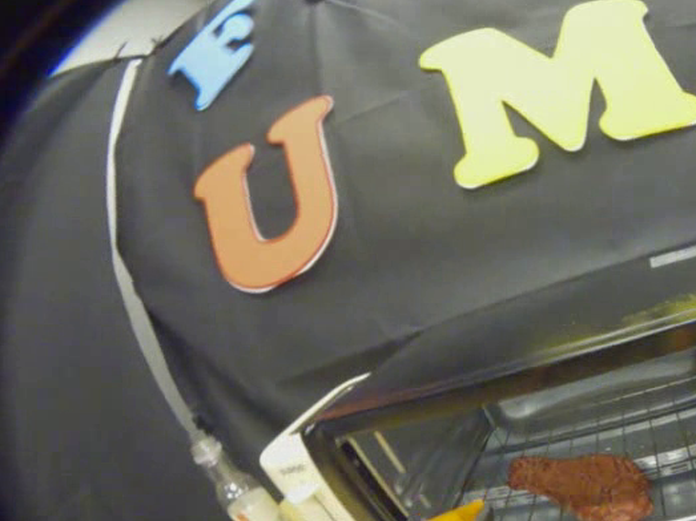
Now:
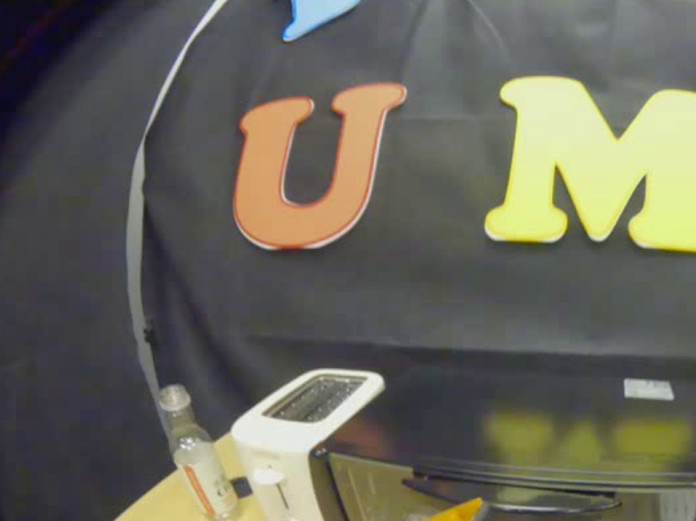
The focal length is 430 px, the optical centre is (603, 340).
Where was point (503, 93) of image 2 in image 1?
[423, 63]
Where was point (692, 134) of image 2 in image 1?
[623, 30]
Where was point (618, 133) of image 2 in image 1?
[549, 53]
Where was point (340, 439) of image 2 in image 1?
[338, 412]
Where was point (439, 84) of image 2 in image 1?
[359, 80]
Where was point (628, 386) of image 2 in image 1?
[655, 260]
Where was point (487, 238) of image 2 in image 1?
[464, 190]
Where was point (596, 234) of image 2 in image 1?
[572, 145]
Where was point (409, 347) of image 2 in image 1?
[428, 326]
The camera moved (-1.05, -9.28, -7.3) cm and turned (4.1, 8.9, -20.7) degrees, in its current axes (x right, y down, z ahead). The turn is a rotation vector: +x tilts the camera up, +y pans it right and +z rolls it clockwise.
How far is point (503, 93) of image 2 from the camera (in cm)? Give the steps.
Same point in image 1: (423, 63)
Lens distortion: too large to triangulate
Estimated depth ≈ 53.9 cm
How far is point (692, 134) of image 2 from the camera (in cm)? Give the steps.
Same point in image 1: (623, 30)
Lens distortion: too large to triangulate
Estimated depth ≈ 58.6 cm
